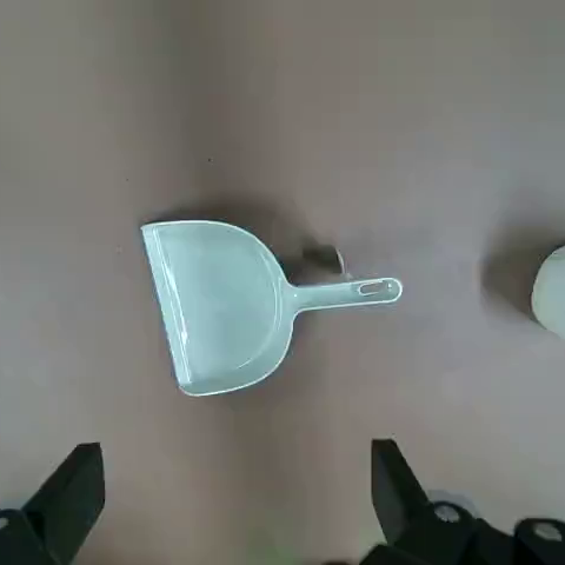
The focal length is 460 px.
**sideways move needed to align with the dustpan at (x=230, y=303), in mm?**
left 41mm

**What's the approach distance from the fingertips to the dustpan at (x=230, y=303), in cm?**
44.2cm

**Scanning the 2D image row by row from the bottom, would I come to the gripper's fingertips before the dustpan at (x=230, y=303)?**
yes

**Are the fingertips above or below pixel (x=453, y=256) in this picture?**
below

